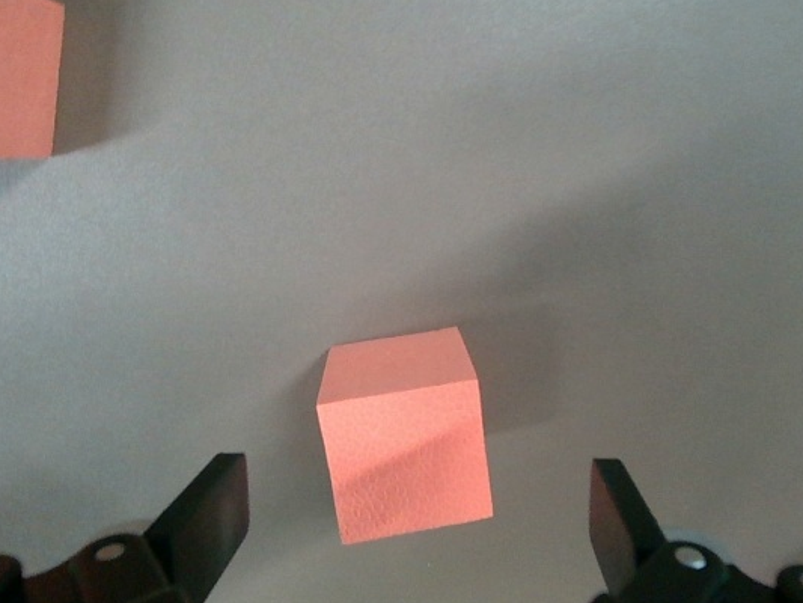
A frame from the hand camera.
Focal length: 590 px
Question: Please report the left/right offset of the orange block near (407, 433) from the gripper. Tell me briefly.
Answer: Looks like 8 mm to the left.

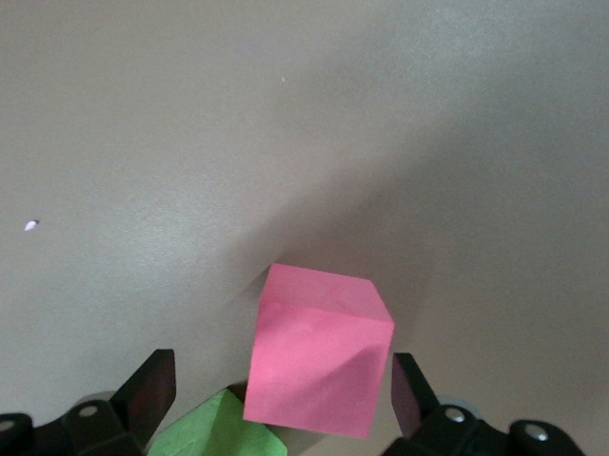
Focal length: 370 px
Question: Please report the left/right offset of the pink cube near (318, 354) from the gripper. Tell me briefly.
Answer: Looks like 15 mm to the right.

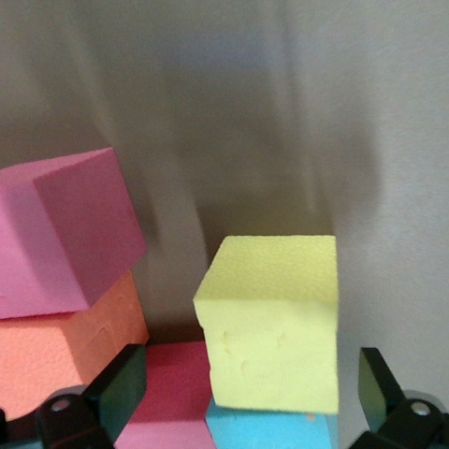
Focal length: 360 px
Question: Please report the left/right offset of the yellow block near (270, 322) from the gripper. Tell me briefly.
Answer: Looks like 8 mm to the right.

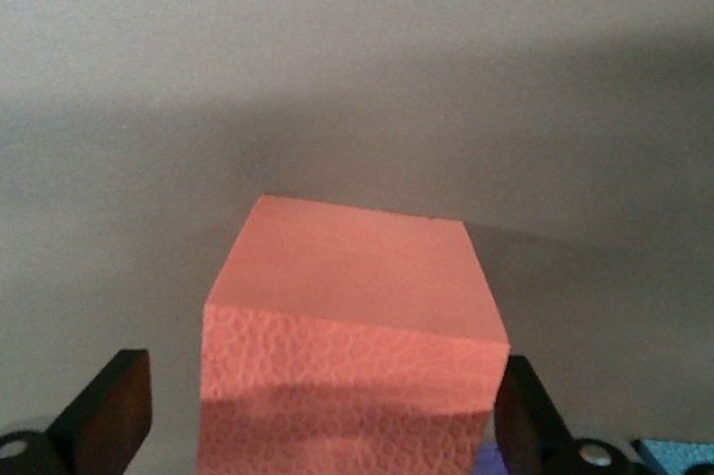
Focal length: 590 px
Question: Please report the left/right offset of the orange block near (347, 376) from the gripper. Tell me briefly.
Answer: Looks like 8 mm to the right.

